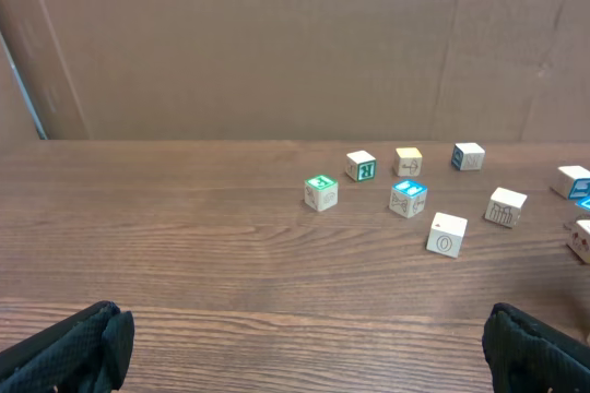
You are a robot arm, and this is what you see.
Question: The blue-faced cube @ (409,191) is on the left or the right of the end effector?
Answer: right

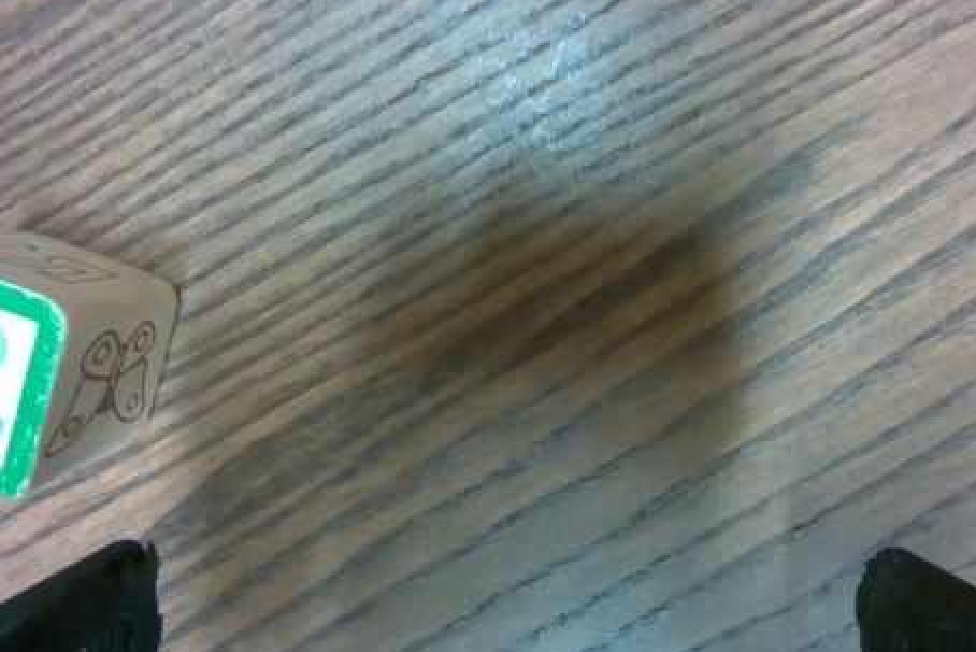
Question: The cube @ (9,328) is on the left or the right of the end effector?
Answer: left

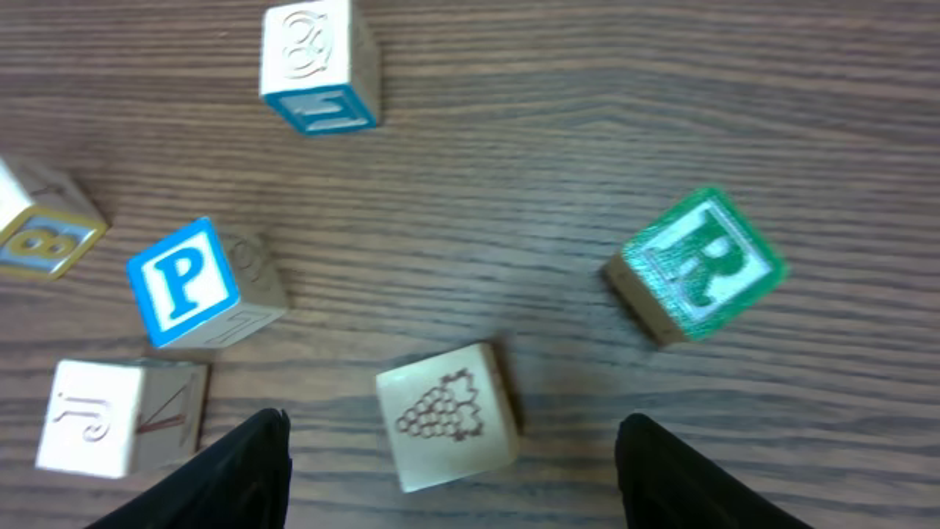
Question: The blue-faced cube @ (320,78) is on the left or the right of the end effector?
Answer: left

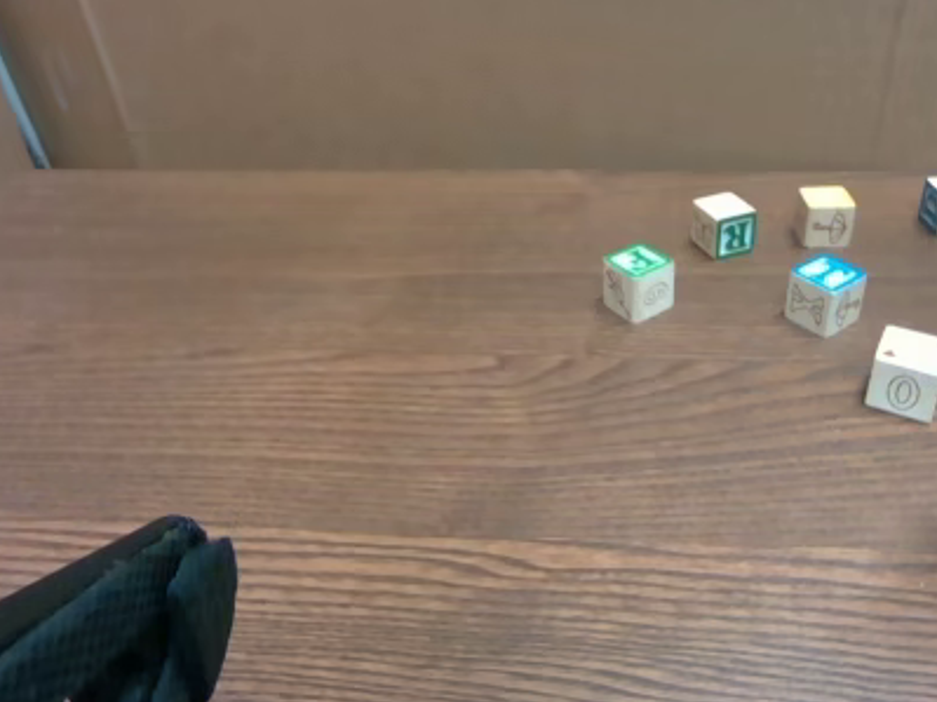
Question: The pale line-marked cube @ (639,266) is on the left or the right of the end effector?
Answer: right

